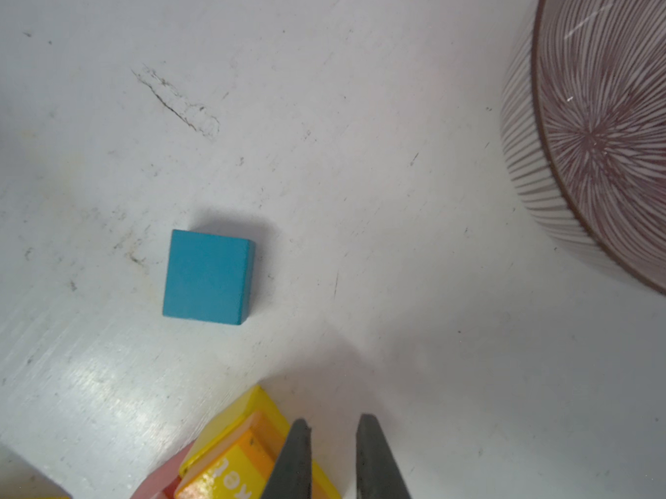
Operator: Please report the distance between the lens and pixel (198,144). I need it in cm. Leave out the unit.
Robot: 13.3
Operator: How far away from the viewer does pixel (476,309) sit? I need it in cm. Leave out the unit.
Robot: 13.8
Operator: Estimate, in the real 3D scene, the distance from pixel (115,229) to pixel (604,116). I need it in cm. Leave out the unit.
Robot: 19.8
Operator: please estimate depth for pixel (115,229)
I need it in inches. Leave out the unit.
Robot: 5.1
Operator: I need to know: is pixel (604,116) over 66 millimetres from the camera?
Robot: Yes.
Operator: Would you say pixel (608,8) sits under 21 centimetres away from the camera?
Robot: Yes.
